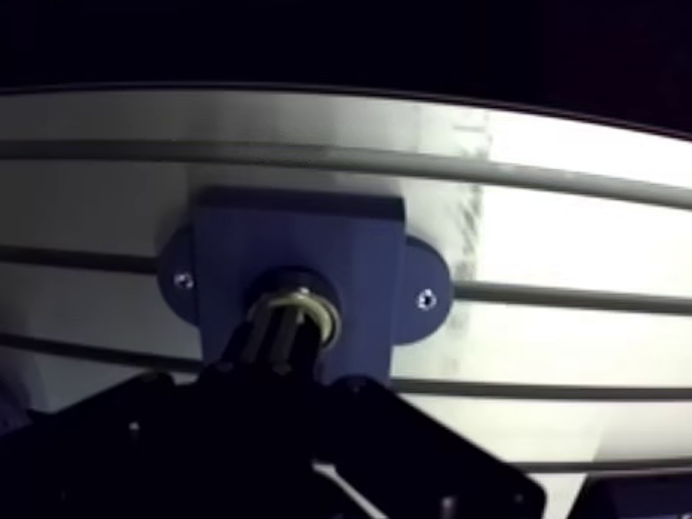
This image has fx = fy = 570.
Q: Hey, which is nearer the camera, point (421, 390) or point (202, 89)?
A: Going with point (202, 89).
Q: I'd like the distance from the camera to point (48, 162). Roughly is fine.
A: Point (48, 162) sits about 22 cm away.
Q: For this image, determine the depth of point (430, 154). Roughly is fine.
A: The depth is 21 cm.
